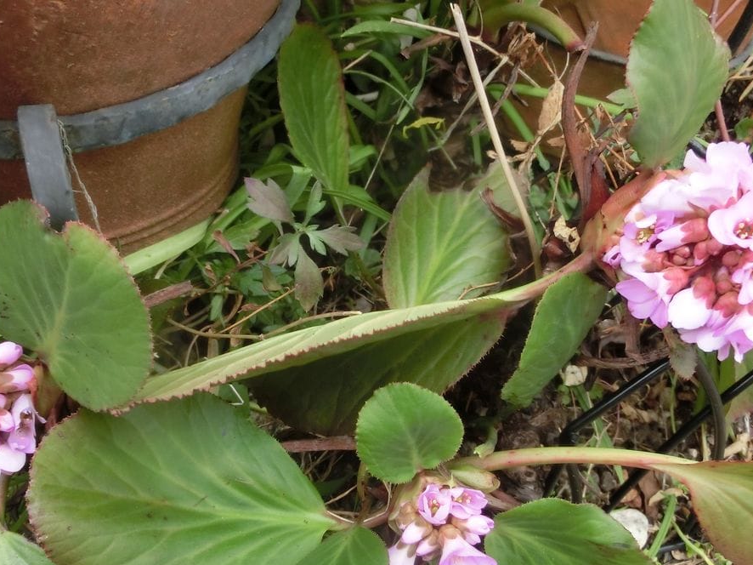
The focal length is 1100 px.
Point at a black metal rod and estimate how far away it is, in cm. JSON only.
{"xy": [699, 420], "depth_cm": 62.1}
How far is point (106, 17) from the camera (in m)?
0.476
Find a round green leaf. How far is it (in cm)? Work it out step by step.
Location: (174, 510)
Endpoints: (33, 480), (319, 539)
Size in the image = sqrt((319 - 33)^2 + (539 - 480)^2) = 292 px
Physical size: about 13.8 cm
Depth = focal length * physical size / size in the image = 1100 * 13.8 / 292 = 52.0 cm
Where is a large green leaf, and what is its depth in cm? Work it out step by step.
Location: (351, 358)
Endpoints: (143, 398), (552, 279)
Size in the image = sqrt((552 - 143)^2 + (398 - 279)^2) = 426 px
Physical size: about 21.3 cm
Depth = focal length * physical size / size in the image = 1100 * 21.3 / 426 = 55.0 cm
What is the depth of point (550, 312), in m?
0.502
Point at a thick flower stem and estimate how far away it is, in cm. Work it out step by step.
Location: (572, 456)
Endpoints: (451, 465), (693, 460)
Size in the image = sqrt((693 - 451)^2 + (465 - 460)^2) = 242 px
Physical size: about 12.2 cm
Depth = focal length * physical size / size in the image = 1100 * 12.2 / 242 = 55.5 cm
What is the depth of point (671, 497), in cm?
73.3
